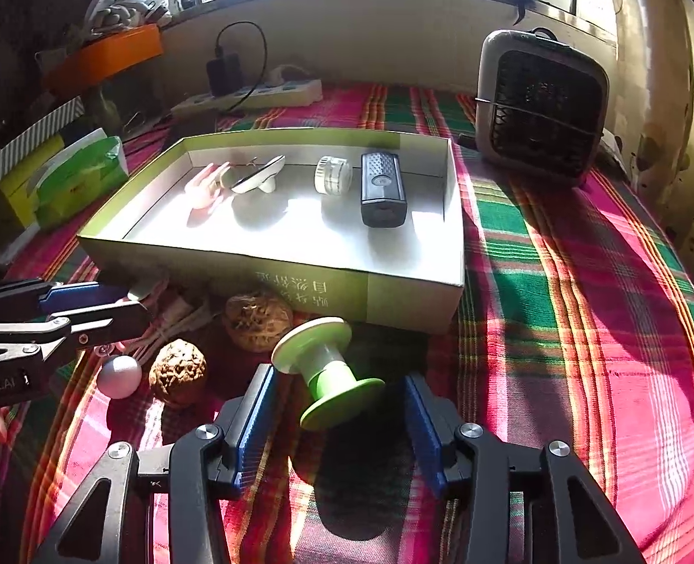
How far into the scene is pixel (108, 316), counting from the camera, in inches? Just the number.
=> 4.4
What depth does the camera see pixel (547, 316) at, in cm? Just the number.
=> 14.3
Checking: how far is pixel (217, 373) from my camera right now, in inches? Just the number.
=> 5.1
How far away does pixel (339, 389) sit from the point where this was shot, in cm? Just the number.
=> 9.3
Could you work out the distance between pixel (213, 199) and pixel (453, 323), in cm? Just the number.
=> 19.2
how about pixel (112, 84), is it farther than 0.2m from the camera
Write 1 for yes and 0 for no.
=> 1
